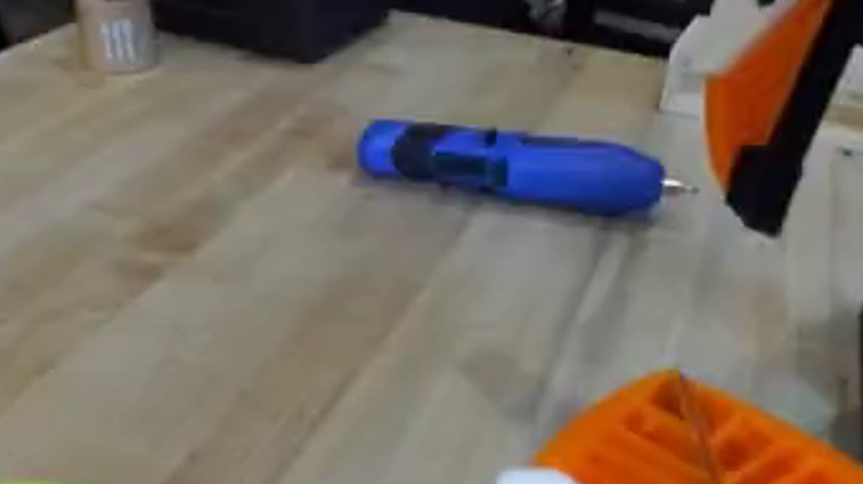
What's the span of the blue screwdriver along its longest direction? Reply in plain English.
Looks like 232 mm.
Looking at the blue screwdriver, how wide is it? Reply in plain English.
I'd say 41 mm.
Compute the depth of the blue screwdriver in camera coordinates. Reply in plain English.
Looks like 597 mm.
